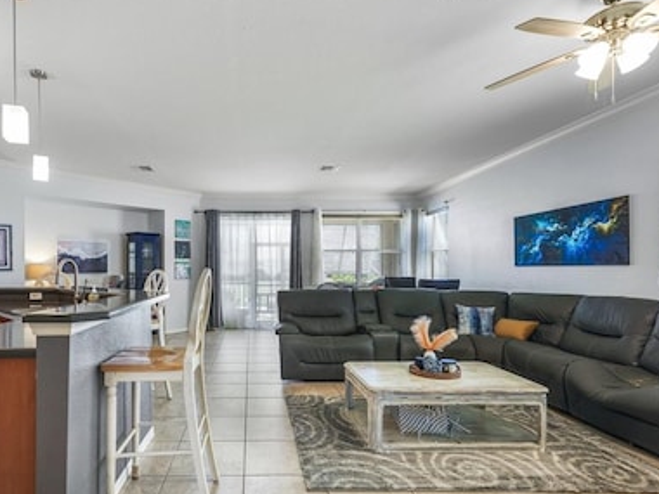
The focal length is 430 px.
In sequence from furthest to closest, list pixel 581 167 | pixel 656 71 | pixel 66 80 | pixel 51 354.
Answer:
pixel 581 167, pixel 656 71, pixel 66 80, pixel 51 354

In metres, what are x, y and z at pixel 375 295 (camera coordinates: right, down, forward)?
(0.51, 0.62, 5.55)

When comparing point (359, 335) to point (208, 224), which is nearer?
point (359, 335)

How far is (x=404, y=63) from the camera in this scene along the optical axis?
10.3ft

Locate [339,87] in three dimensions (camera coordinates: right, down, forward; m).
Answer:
(0.03, -1.26, 3.49)

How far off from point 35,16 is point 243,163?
3.58 meters

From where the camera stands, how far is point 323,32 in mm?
2646

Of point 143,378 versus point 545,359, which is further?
point 545,359

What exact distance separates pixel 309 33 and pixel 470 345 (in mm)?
3508

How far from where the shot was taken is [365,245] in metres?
8.79

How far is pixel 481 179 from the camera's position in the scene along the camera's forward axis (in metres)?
6.73

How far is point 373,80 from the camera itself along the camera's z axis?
3406 millimetres

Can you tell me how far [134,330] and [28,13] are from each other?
1.94 meters

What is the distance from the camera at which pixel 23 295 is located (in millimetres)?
3604

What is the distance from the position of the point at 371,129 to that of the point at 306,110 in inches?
37.0

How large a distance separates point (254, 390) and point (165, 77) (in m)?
2.92

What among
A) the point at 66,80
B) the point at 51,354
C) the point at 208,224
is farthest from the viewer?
the point at 208,224

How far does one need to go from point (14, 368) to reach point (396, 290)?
4.57m

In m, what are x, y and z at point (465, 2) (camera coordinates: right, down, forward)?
(0.68, -1.30, 2.49)

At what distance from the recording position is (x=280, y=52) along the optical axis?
285 cm

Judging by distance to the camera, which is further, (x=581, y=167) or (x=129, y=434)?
(x=581, y=167)

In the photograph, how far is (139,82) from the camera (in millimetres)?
3095

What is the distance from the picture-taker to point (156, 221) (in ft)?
24.1
